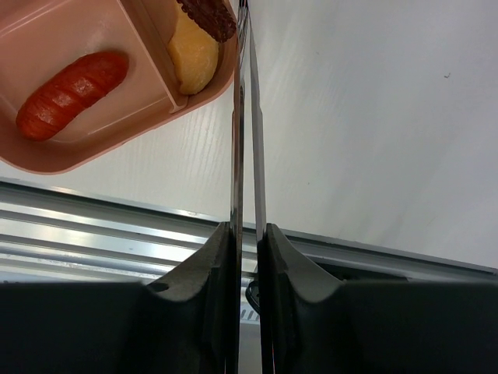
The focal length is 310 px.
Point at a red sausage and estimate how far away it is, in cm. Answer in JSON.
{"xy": [83, 82], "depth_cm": 19.9}
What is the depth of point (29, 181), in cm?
26.4
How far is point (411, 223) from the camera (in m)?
0.344
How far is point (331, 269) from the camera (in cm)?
35.9
